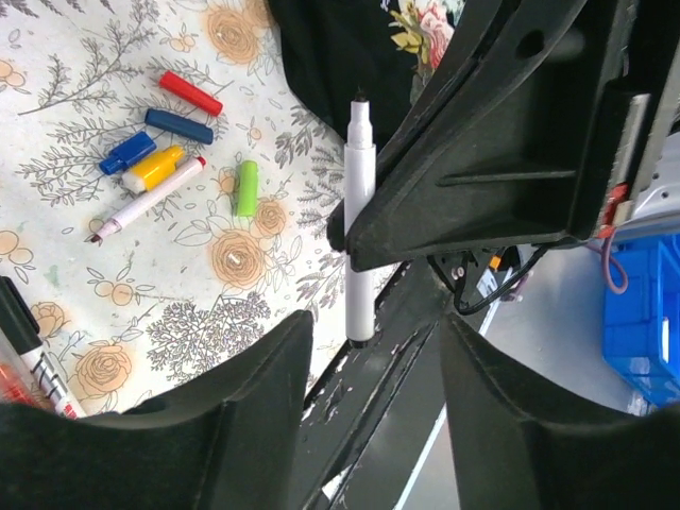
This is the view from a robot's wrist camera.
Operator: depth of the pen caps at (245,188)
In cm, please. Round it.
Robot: 33
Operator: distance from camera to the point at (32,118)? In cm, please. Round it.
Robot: 27
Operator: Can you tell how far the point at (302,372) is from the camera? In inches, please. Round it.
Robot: 5
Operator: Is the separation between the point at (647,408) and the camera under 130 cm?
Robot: Yes.
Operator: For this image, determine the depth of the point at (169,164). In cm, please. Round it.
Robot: 30
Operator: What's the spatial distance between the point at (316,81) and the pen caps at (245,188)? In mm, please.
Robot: 115
